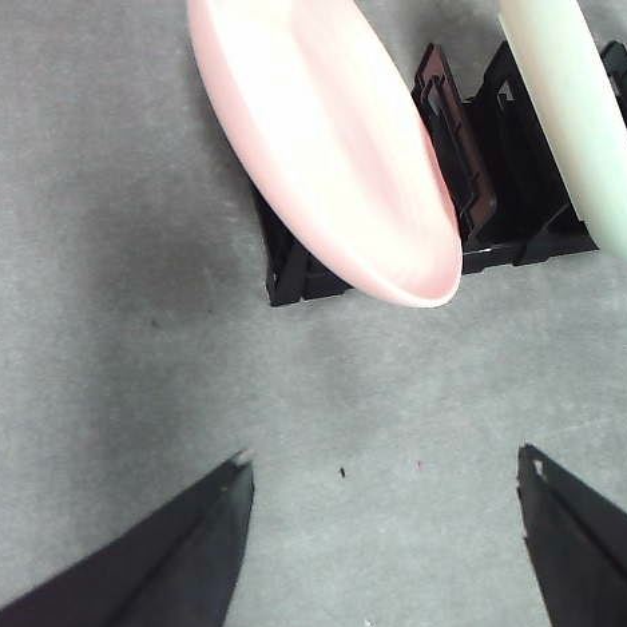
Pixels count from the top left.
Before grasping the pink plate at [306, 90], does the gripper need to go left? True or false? True.
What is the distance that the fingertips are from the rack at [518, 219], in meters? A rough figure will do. 0.27 meters.
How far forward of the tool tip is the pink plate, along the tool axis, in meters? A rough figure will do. 0.19 meters.
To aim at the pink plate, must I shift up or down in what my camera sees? Up.
